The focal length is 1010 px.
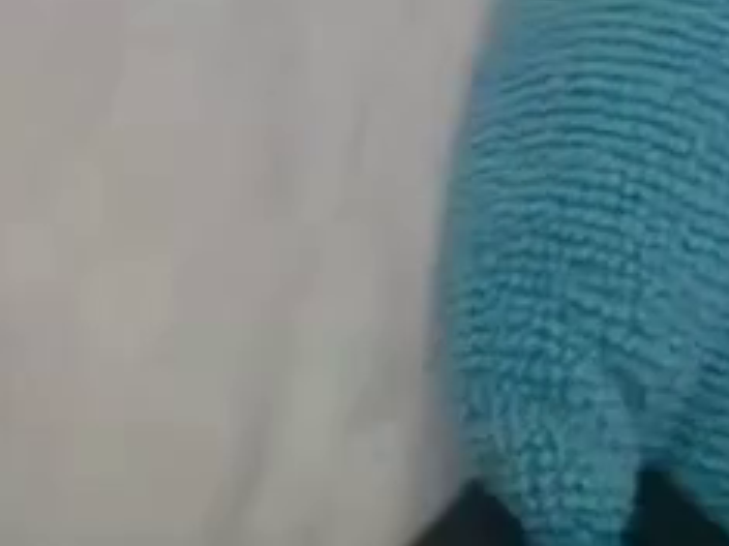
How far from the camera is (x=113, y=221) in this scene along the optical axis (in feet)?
0.428

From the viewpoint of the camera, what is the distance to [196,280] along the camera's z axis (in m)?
0.127

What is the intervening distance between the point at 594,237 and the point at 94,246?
0.203ft

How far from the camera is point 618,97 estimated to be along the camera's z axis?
11.4 centimetres

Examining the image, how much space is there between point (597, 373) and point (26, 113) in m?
0.083

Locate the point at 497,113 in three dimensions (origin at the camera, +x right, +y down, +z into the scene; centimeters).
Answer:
(1.6, -1.9, 12.0)

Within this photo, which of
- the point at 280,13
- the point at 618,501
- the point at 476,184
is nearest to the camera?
the point at 618,501

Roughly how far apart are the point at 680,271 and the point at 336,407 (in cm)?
4.3

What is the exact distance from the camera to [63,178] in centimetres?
13.4

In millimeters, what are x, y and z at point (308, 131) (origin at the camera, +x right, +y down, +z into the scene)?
(-7, -18, 135)

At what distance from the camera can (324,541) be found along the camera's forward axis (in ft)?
0.367

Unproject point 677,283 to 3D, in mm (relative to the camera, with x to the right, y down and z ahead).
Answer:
(35, 1, 108)

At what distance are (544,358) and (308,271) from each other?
35 millimetres

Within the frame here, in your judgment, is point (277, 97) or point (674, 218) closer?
point (674, 218)

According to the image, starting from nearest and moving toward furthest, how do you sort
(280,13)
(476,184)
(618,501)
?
1. (618,501)
2. (476,184)
3. (280,13)

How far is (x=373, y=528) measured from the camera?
0.112m

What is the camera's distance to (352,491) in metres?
0.114

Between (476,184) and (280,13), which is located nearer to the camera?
(476,184)

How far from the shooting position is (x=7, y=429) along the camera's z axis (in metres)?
0.120

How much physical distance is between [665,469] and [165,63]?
0.084m

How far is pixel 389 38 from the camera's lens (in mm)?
141

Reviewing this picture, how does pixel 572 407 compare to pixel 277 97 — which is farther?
pixel 277 97
